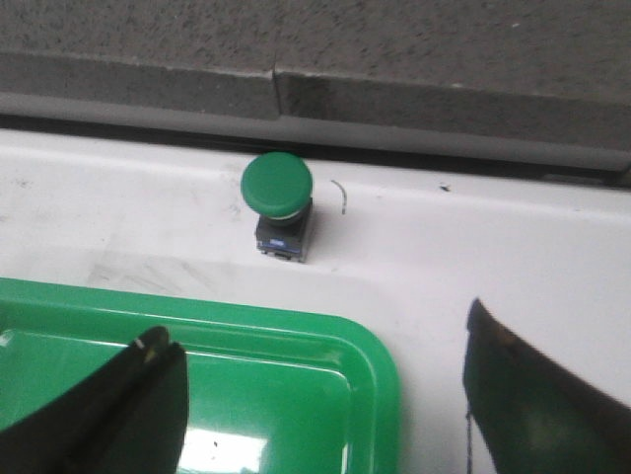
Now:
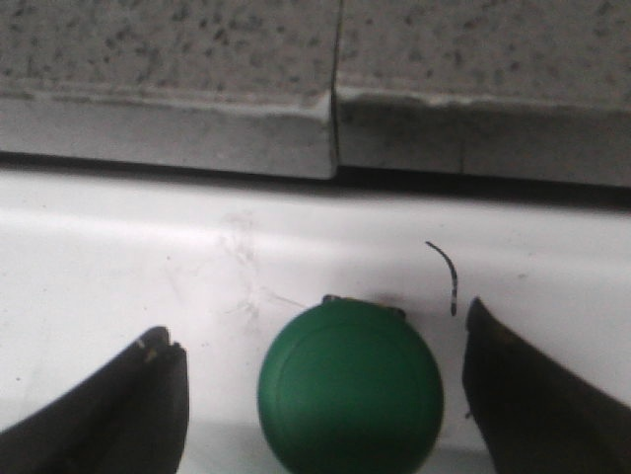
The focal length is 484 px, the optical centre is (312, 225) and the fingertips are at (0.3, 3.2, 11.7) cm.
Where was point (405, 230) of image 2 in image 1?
[320, 174]
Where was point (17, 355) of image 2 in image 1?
[103, 228]
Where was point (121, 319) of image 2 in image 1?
[165, 212]
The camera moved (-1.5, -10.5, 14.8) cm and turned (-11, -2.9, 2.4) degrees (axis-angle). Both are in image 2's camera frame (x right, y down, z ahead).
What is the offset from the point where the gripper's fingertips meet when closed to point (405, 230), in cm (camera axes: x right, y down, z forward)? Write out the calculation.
Match in image 1: (320, 174)
Lens distortion: small
Without the rotation = (320, 174) rotated by (11, 2.9, -2.4) degrees = (341, 76)
Shift in y = 76 - 230 = -154 px
Pixels from centre = 76 - 225 = -149 px
Depth = (focal length * move down - pixels from centre * move ahead) / shift = (484 * (-10.5) - (-149) * 14.8) / (-154) = (-5082 - (-2205.2)) / (-154) = -2876.8 / (-154) = 18.7 cm
Right of the camera = (x - centre x) * depth / focal length = (405 - 312) * 18.7 / 484 = 3.6 cm
Down from the camera = (y - centre y) * depth / focal length = (230 - 225) * 18.7 / 484 = 0.2 cm
Offset = (right, down, depth) - fingertips = (3.6, 0.2, 18.7) - (0.3, 3.2, 11.7) = (3.3, -3.0, 7.0) cm
Would the fingertips close on that exact spot? no
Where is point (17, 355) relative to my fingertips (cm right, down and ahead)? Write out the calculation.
Match in image 1: (103, 228)
Lens distortion: small
Without the rotation = (103, 228) rotated by (11, 2.9, -2.4) degrees = (127, 143)
Shift in y = 143 - 355 = -212 px
Pixels from centre = 143 - 225 = -82 px
Depth = (focal length * move down - pixels from centre * move ahead) / shift = (484 * (-10.5) - (-82) * 14.8) / (-212) = (-5082 - (-1213.6)) / (-212) = -3868.4 / (-212) = 18.2 cm
Right of the camera ≈ -10.9 cm
Down from the camera ≈ 4.9 cm
Offset = (right, down, depth) - fingertips = (-10.9, 4.9, 18.2) - (0.3, 3.2, 11.7) = (-11.2, 1.7, 6.5) cm
Would the fingertips close on that exact spot? no
